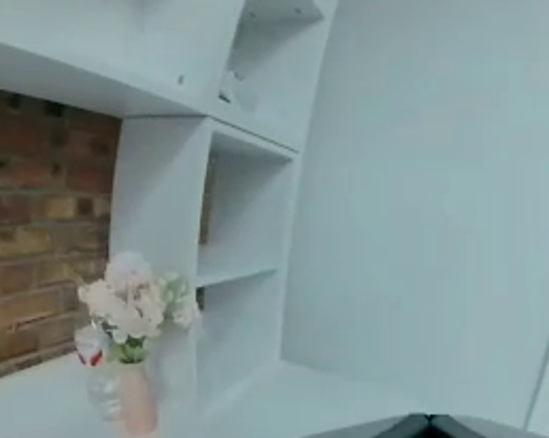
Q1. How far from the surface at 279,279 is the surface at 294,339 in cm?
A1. 43.9 cm

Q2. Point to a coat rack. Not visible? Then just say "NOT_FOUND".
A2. NOT_FOUND

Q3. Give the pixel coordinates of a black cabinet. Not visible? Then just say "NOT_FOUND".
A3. NOT_FOUND

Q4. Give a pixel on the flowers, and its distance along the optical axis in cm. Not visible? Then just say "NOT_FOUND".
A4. 128,315, 41.9 cm

